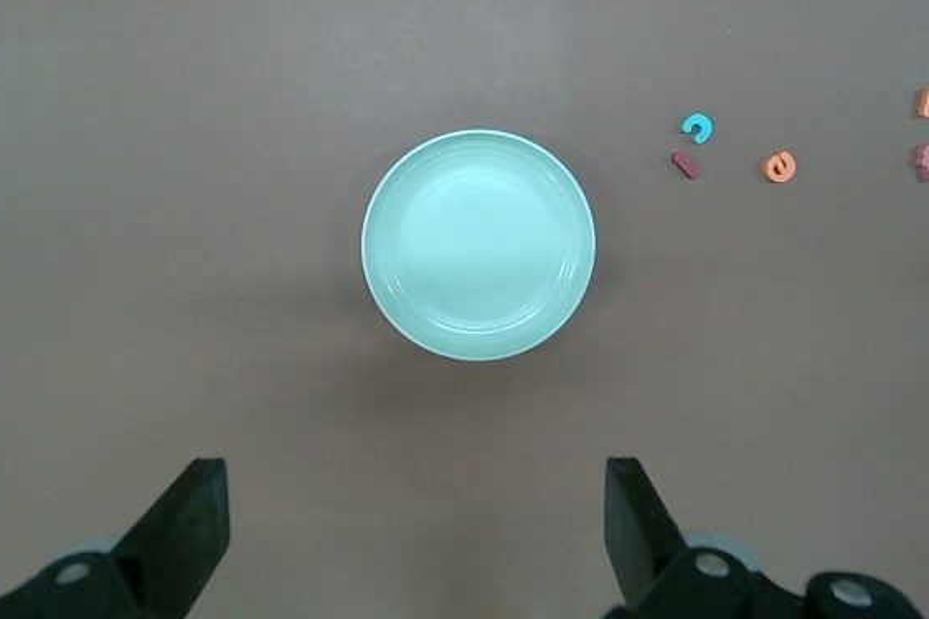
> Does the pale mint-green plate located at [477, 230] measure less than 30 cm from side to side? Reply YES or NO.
YES.
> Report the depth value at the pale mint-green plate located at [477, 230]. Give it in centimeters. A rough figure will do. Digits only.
56
